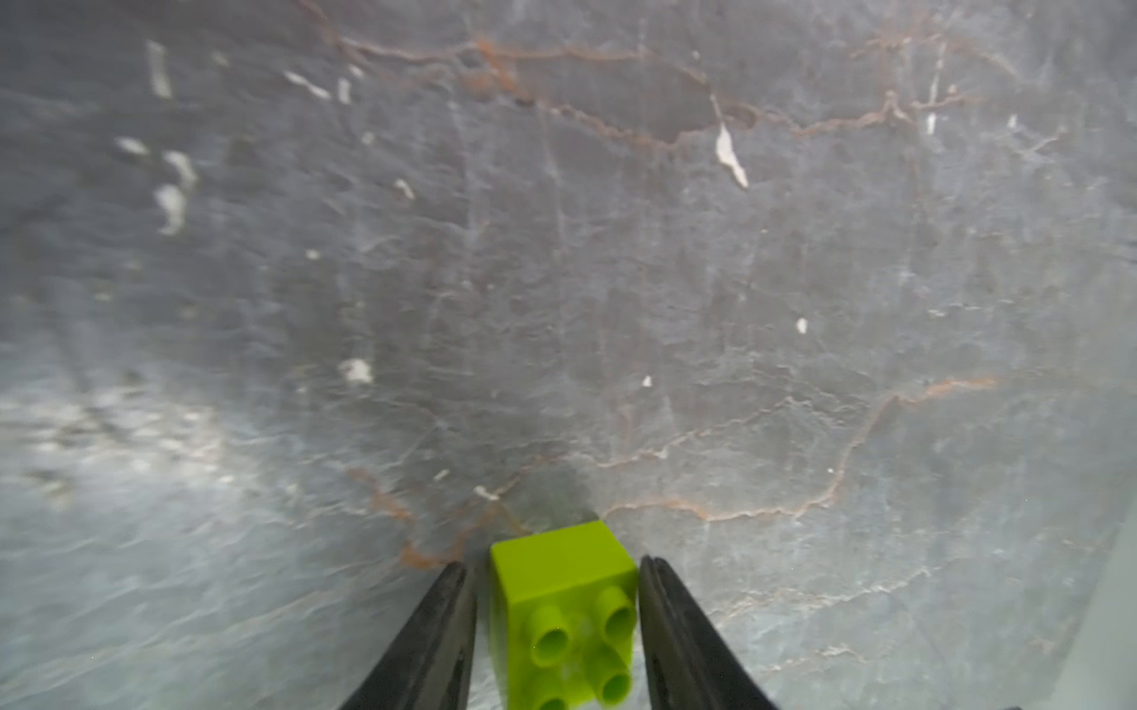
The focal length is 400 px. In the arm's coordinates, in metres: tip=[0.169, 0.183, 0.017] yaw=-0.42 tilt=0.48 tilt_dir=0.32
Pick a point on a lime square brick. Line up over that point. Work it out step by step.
Lime square brick: at (562, 575)
Where the gripper would land: (559, 580)
Gap right in the image: about -0.002 m
Gap up in the image: about 0.005 m
Image right, in the arm's axes = (cos(yaw), sin(yaw)) = (cos(-0.42), sin(-0.42)) = (0.913, -0.408)
Image up, in the arm's axes = (-sin(yaw), cos(yaw)) = (0.408, 0.913)
Move = gap right * image right + gap up * image up = -0.002 * (0.913, -0.408) + 0.005 * (0.408, 0.913) = (0.000, 0.005) m
New position = tip + move = (0.169, 0.183) + (0.000, 0.005) = (0.169, 0.188) m
Distance to move = sqrt(0.000^2 + 0.005^2) = 0.005 m
Already lined up (within 0.02 m)? 0.005 < 0.02, so yes
